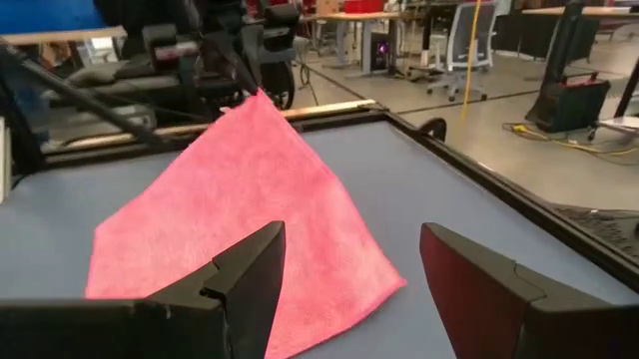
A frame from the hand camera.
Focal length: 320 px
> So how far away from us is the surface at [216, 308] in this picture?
5.5 cm
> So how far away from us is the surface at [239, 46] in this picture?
38.4 cm
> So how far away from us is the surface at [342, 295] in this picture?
31.1 cm
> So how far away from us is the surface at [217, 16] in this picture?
37.5 cm
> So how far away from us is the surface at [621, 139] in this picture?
235.5 cm
